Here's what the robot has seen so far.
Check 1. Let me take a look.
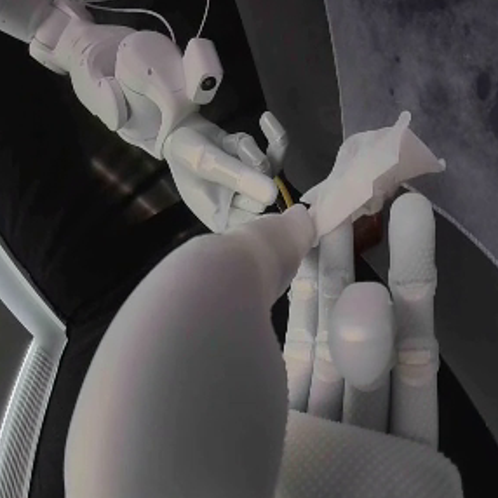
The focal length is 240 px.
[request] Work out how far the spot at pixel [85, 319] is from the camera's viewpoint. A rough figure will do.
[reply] about 1266 mm
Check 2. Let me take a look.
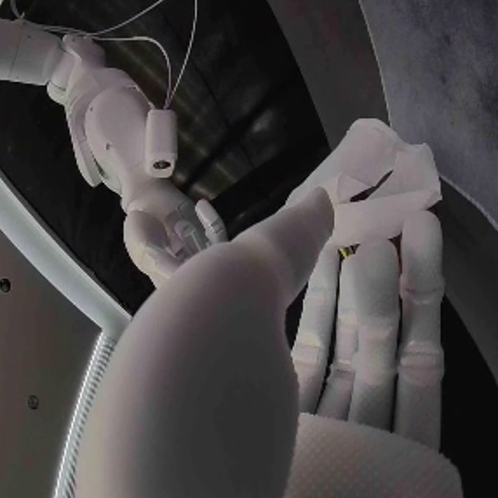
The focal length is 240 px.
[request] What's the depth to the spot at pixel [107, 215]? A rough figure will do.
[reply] about 1195 mm
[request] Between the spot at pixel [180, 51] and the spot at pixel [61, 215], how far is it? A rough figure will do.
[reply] about 1039 mm
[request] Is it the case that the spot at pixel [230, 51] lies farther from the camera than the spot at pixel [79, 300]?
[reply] nope
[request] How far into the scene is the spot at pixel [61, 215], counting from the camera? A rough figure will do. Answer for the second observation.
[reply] about 1211 mm
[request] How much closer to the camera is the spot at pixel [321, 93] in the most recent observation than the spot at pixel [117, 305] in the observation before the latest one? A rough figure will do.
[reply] 673 mm
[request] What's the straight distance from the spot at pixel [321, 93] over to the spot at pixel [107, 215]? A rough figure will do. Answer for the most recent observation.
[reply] about 1184 mm
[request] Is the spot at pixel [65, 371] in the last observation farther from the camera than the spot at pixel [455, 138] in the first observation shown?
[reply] yep
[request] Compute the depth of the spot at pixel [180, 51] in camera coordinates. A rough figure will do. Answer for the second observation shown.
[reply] about 863 mm
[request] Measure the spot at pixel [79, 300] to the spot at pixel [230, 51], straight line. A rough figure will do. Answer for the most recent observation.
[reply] about 1406 mm
